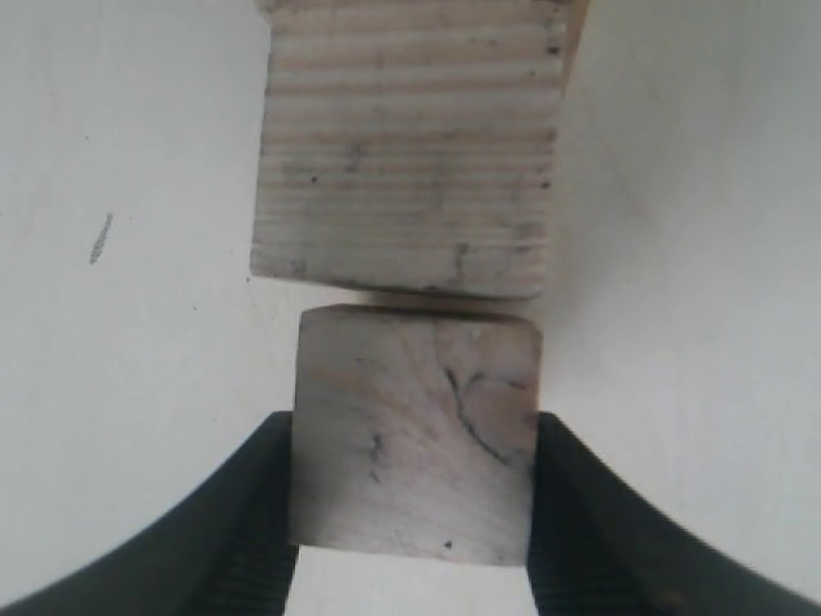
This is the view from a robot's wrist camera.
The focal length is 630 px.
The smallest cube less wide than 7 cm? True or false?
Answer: true
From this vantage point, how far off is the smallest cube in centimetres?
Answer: 9.5
